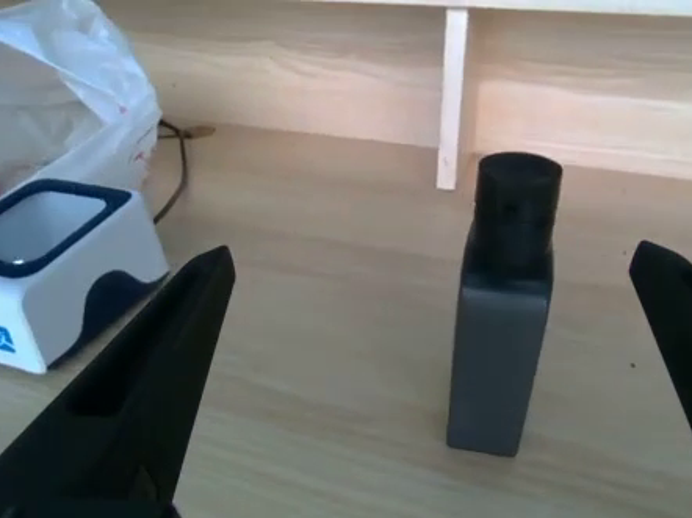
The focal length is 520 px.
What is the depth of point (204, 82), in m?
0.646
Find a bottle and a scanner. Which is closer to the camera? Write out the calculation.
Bottle: at (500, 360), depth ≈ 20.7 cm
Scanner: at (8, 290), depth ≈ 27.4 cm
Comparison: 20.7 < 27.4
Closer to the camera: bottle
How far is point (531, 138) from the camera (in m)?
0.526
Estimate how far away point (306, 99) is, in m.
0.606
